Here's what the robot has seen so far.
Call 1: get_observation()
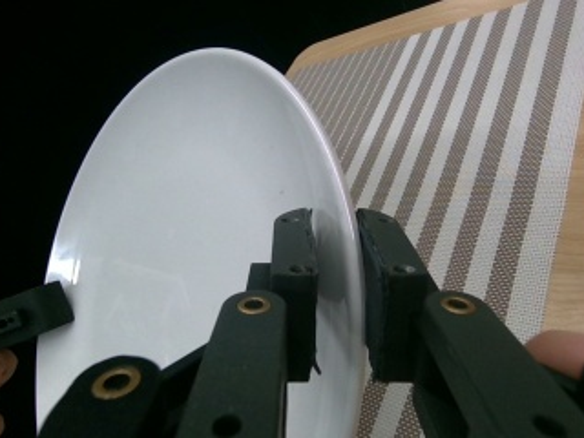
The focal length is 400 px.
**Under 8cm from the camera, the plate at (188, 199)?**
No.

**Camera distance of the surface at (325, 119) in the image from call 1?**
37.8cm.

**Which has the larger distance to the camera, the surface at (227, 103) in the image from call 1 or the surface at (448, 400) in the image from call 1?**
The surface at (227, 103) in the image from call 1.

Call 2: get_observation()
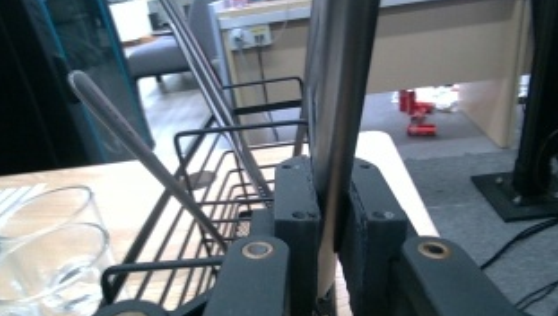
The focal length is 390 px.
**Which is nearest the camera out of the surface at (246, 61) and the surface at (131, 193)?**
The surface at (131, 193).

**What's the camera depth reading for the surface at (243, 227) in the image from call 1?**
15.3cm.

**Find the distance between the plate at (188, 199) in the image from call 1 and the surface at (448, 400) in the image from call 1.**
13.7cm.

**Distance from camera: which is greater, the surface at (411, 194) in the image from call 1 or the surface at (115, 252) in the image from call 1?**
The surface at (411, 194) in the image from call 1.

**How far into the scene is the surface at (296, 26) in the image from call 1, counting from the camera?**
133.1cm.

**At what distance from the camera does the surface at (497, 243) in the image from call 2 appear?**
120.4cm.

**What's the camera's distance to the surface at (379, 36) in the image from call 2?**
156.1cm.

